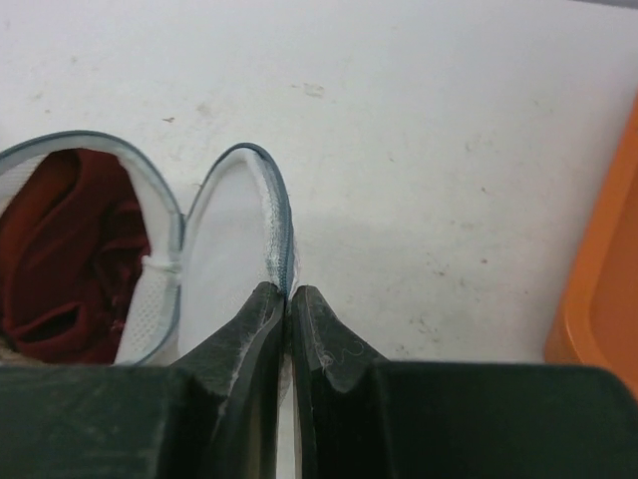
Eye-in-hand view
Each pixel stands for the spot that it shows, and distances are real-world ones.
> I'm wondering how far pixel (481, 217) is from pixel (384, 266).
10.7 centimeters
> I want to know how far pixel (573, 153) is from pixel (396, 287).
23.5 centimeters
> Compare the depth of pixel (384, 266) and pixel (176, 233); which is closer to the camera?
Pixel (176, 233)
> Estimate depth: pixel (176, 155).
43.8 centimeters
